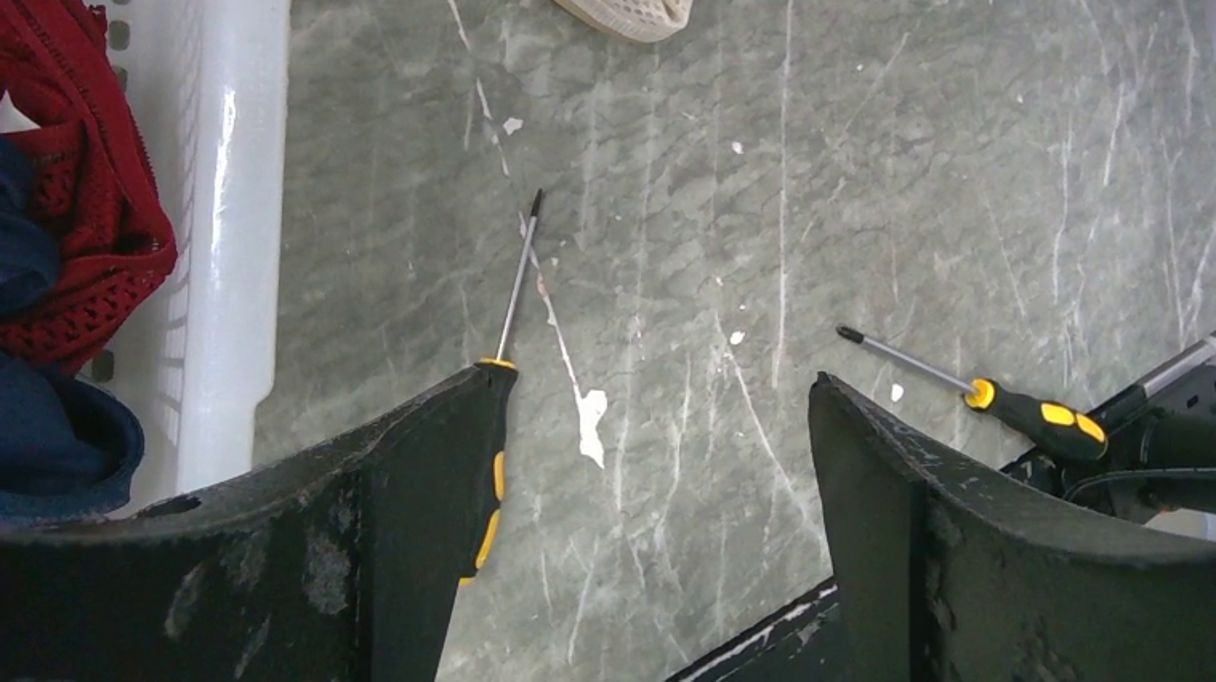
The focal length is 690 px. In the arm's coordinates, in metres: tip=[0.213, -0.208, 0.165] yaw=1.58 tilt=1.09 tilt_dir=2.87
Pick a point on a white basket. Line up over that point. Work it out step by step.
White basket: pixel (191, 394)
Where the gripper would land: (487, 389)
Offset right in the picture ~ -0.089 m
Offset up in the picture ~ -0.004 m
Picture right, in the arm's axes = (cos(yaw), sin(yaw)) = (cos(1.58), sin(1.58)) = (-0.009, 1.000)
Picture up, in the arm's axes = (-sin(yaw), cos(yaw)) = (-1.000, -0.009)
Move = offset right * picture right + offset up * picture up = -0.089 * (-0.009, 1.000) + (-0.004) * (-1.000, -0.009) = (0.005, -0.089) m
Goal = tip + move = (0.213, -0.208) + (0.005, -0.089) = (0.218, -0.297) m
Distance to move = sqrt(0.005**2 + (-0.089)**2) = 0.089 m
Lined up already (within 0.02 m)? 0.089 >= 0.02, so no
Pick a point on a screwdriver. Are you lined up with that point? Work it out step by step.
Screwdriver: pixel (1059, 428)
Where the gripper would land: (487, 389)
Offset right in the picture ~ 0.324 m
Offset up in the picture ~ -0.018 m
Picture right, in the arm's axes = (cos(yaw), sin(yaw)) = (cos(1.58), sin(1.58)) = (-0.009, 1.000)
Picture up, in the arm's axes = (-sin(yaw), cos(yaw)) = (-1.000, -0.009)
Move = offset right * picture right + offset up * picture up = 0.324 * (-0.009, 1.000) + (-0.018) * (-1.000, -0.009) = (0.015, 0.324) m
Goal = tip + move = (0.213, -0.208) + (0.015, 0.324) = (0.228, 0.116) m
Distance to move = sqrt(0.015**2 + 0.324**2) = 0.324 m
Lined up (within 0.02 m)? 0.324 >= 0.02, so no
